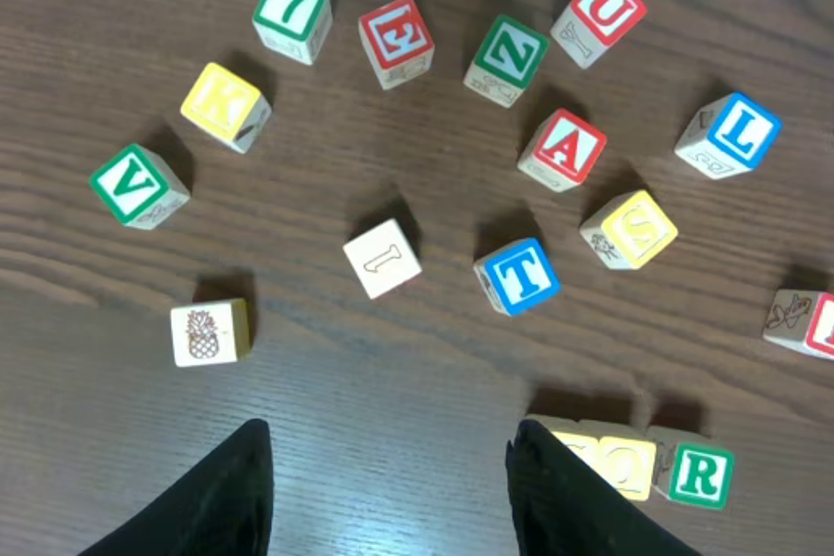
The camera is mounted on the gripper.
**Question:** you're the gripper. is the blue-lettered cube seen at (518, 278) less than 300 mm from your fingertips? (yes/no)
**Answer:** Yes

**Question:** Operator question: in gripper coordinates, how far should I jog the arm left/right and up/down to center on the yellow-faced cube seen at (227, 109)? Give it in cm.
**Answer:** Left: 7.8 cm, then up: 2.8 cm

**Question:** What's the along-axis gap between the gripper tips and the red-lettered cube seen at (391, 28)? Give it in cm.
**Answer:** 21.6 cm

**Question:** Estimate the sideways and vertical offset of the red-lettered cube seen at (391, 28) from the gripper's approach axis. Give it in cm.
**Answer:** Right: 0.3 cm, then up: 6.4 cm

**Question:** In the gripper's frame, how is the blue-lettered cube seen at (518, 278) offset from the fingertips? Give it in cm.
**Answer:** Right: 6.6 cm, then down: 4.9 cm, then forward: 16.2 cm

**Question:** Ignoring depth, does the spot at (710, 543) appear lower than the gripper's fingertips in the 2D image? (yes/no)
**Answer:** Yes

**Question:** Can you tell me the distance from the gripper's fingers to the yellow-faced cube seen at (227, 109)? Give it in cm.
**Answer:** 21.2 cm

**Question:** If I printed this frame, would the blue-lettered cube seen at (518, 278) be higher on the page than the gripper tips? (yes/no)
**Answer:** Yes

